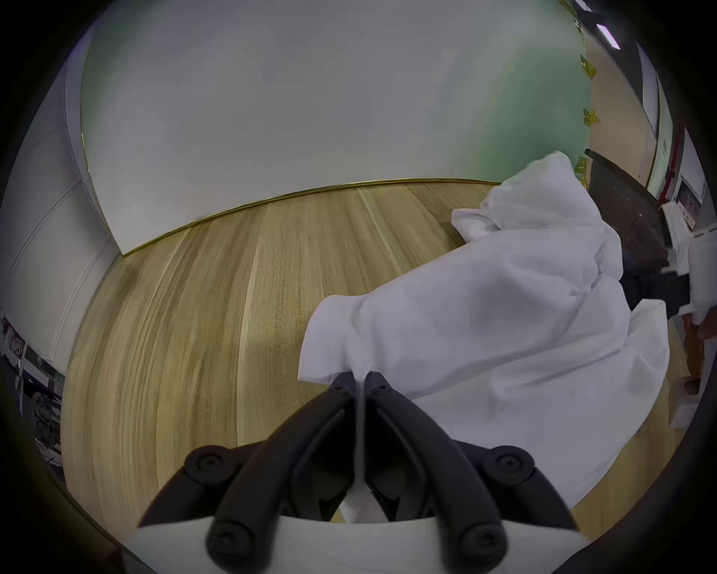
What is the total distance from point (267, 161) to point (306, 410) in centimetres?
31.6

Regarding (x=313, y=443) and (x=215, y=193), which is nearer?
(x=313, y=443)

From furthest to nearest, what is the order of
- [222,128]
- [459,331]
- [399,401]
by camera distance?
[222,128] → [459,331] → [399,401]

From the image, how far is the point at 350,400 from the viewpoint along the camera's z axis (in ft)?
0.258

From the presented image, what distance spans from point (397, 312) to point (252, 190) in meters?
0.278

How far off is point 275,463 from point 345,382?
2.20 inches

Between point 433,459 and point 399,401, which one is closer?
point 433,459

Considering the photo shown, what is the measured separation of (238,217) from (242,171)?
0.069 meters

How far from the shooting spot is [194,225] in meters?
0.251

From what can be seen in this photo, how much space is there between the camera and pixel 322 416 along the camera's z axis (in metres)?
0.068

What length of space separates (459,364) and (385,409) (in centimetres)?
7.8

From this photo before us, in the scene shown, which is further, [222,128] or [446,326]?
[222,128]

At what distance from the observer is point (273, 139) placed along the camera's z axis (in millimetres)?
239

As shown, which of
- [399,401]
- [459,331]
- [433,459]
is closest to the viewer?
[433,459]

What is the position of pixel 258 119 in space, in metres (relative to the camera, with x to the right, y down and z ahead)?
(-0.138, -0.232, 0.209)

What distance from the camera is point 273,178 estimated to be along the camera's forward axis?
27.6cm

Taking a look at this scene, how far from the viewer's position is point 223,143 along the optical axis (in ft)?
0.670

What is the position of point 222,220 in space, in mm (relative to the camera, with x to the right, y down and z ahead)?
(-194, -96, 254)

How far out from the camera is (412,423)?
0.061 meters

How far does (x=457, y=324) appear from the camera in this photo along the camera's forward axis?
0.437 ft

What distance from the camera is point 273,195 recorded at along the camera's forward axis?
0.291m

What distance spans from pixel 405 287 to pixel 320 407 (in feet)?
0.310

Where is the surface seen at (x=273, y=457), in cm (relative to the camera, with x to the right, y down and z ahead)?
(-2.4, 4.8, 4.5)
